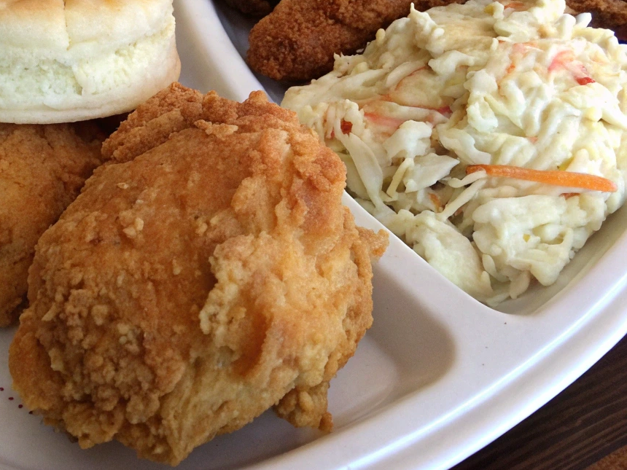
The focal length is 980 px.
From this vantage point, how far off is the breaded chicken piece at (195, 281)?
21.5 centimetres

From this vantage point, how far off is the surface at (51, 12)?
25.6 centimetres

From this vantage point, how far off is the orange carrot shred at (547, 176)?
26.1 centimetres

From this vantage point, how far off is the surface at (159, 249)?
21.9 centimetres

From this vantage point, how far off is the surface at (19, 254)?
24.8 centimetres

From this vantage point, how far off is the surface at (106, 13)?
26.3 centimetres

